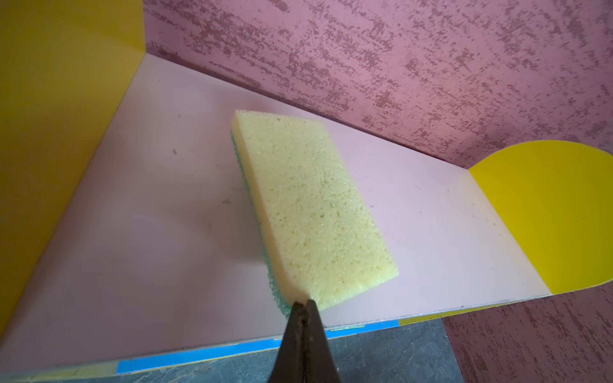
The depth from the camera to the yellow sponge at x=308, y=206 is 119 mm.
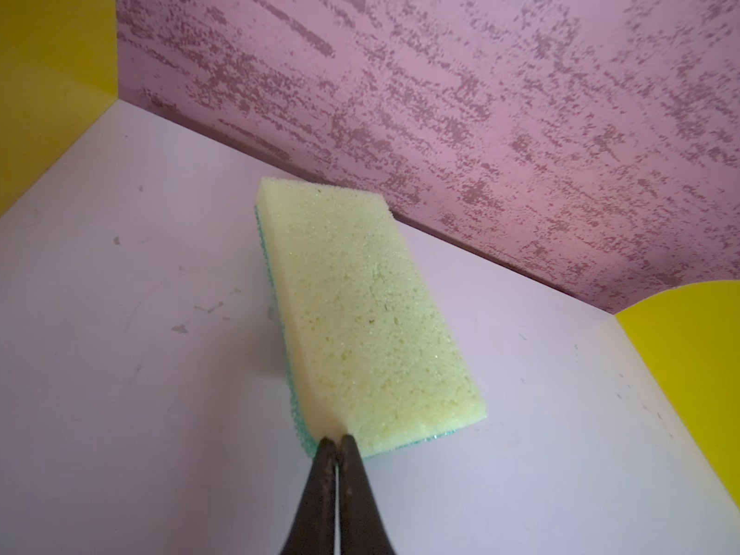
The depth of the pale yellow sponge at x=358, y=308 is 121 mm.
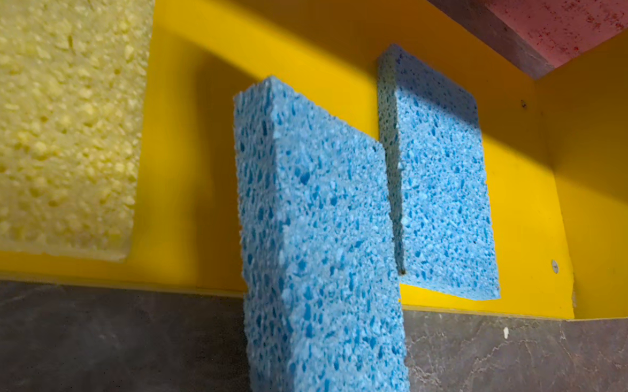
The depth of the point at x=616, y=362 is 323 mm.
